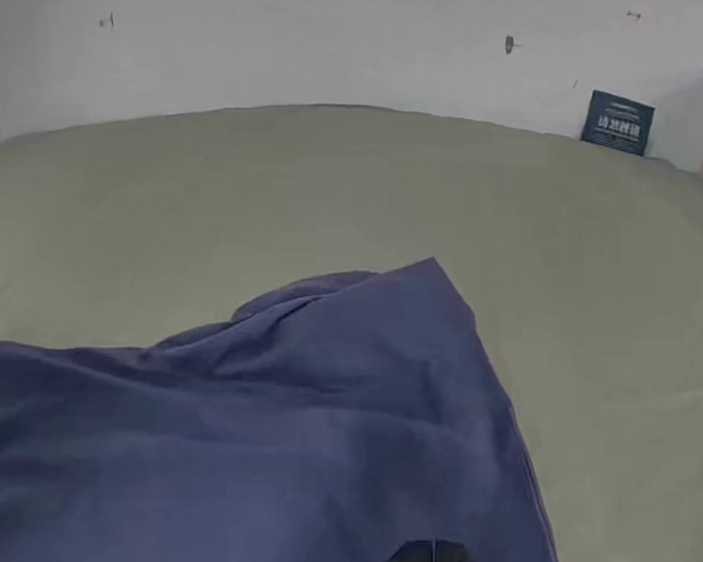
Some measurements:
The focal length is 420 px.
Camera distance of the spot at pixel (x=81, y=215)? Tell me briefly. Approximately 18.0 inches.
I'm trying to figure out if the spot at pixel (x=154, y=96) or the spot at pixel (x=176, y=214) is closer to the camera. Which? Tell me briefly. Pretty sure it's the spot at pixel (x=176, y=214).
Determine whether the spot at pixel (x=495, y=229) is located at a distance greater than 40 inches from the camera. (yes/no) No
Is the spot at pixel (x=134, y=225) at less than 41 inches from the camera? (yes/no) Yes
What's nearer the camera in this picture, the spot at pixel (x=409, y=228) or the spot at pixel (x=651, y=511)? Tell me briefly. I'd say the spot at pixel (x=651, y=511).
